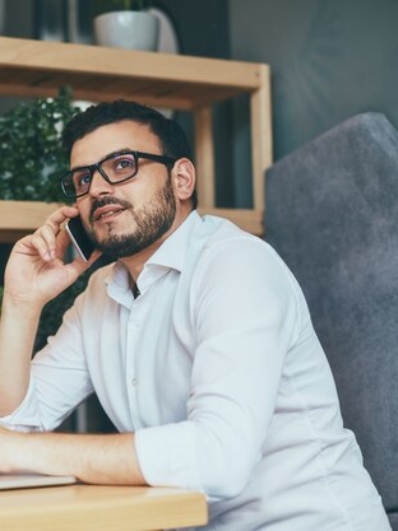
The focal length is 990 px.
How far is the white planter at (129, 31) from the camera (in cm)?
249.4
